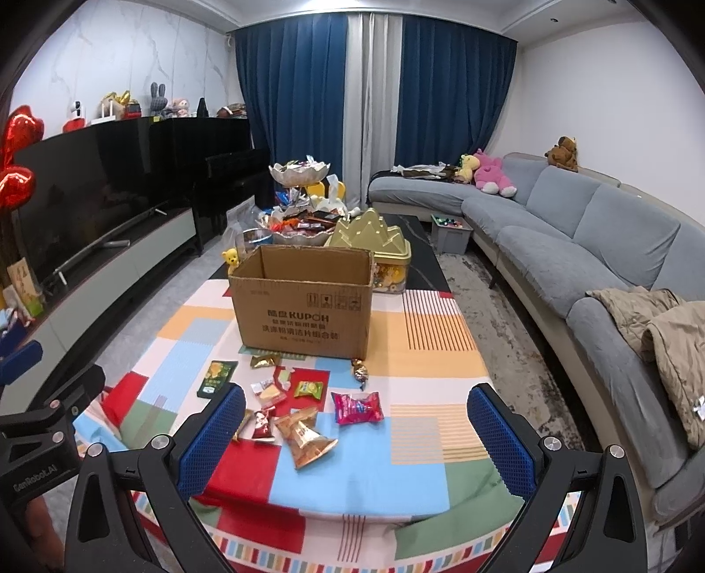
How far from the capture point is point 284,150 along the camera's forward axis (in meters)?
2.40

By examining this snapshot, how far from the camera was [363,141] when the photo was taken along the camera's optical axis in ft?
7.71

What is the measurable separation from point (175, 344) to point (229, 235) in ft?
1.24

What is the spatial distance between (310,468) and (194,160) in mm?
2246

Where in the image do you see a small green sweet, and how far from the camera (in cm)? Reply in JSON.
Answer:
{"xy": [308, 390], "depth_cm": 39.3}

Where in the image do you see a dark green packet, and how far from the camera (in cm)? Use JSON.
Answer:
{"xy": [215, 378], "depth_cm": 39.9}

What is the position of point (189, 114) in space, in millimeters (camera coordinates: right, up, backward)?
(-1352, 1532, -1489)

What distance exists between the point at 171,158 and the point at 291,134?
1.32m

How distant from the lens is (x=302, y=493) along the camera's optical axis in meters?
0.27

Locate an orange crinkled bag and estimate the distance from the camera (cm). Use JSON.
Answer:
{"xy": [303, 441], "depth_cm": 30.1}

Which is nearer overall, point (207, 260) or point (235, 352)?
point (235, 352)

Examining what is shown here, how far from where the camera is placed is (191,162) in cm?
145.0

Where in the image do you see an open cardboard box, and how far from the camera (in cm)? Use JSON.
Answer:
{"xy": [303, 320], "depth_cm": 42.4}

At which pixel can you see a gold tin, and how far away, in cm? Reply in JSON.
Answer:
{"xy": [375, 240], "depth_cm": 59.8}

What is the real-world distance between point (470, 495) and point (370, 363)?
0.28 meters

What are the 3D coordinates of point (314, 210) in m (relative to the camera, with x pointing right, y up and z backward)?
(-0.143, 0.319, -0.879)

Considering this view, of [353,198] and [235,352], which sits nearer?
[235,352]

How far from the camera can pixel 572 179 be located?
1.28 m

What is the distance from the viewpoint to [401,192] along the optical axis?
6.293ft

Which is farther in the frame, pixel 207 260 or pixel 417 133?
pixel 417 133

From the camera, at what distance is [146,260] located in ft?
3.92

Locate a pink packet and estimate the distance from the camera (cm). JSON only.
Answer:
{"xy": [357, 406], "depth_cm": 35.1}

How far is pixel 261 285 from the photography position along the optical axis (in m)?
0.40
